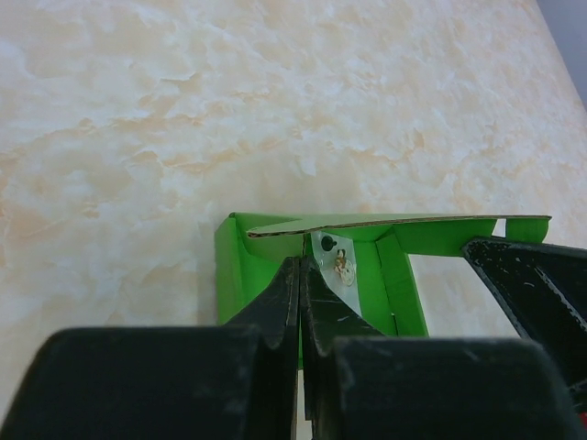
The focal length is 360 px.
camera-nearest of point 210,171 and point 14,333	point 14,333
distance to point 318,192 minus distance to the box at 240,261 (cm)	6.0
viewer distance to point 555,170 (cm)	45.5
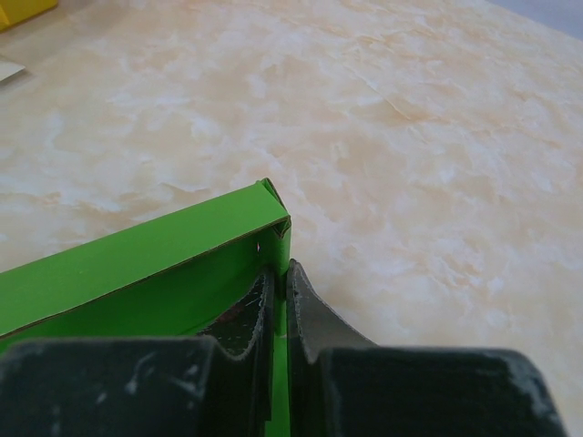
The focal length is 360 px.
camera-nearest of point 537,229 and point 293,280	point 293,280
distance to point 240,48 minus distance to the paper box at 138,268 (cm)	18.3
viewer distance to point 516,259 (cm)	22.8
